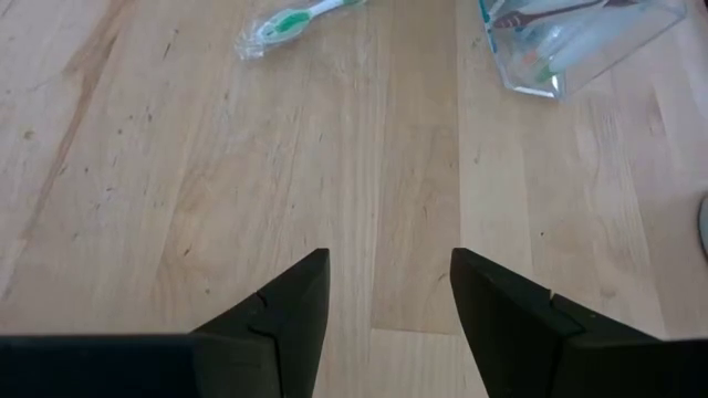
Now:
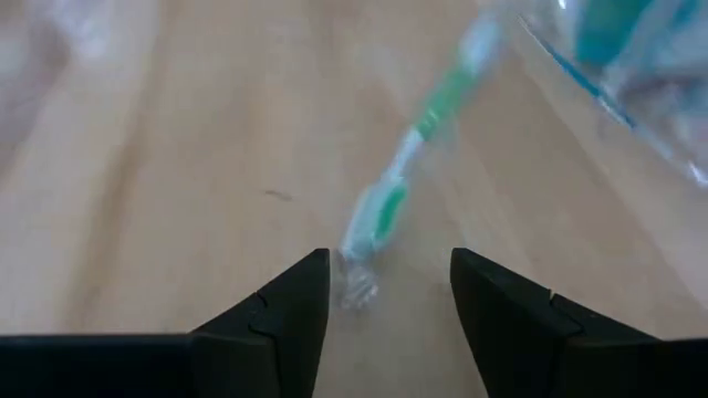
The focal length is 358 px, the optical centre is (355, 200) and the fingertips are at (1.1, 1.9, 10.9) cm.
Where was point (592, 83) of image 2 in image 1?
[488, 8]
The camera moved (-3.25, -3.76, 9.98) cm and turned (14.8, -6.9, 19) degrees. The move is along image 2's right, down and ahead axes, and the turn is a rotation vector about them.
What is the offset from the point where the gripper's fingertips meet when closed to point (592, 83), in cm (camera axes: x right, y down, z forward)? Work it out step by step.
Same point in image 1: (488, 8)
Lens distortion: small
With the camera's turn undone = (488, 8) rotated by (-14.8, 6.9, -19) degrees = (469, 72)
Disparity in x = 469 - 592 = -123 px
Pixels from centre = 469 - 355 = 114 px
Depth = (focal length · move right - pixels from centre · move ahead) / disparity = (358 · (-3.25) - 114 · 9.98) / (-123) = (-1163.5 - 1137.72) / (-123) = -2301.22 / (-123) = 18.7 cm
Right of the camera = (x - centre x) · depth / focal length = (592 - 355) · 18.7 / 358 = 12.4 cm
Down from the camera = (y - centre y) · depth / focal length = (83 - 200) · 18.7 / 358 = -6.1 cm
Offset = (right, down, depth) - fingertips = (12.4, -6.1, 18.7) - (1.1, 1.9, 10.9) = (11.3, -8.0, 7.8) cm
Between the fingers? no
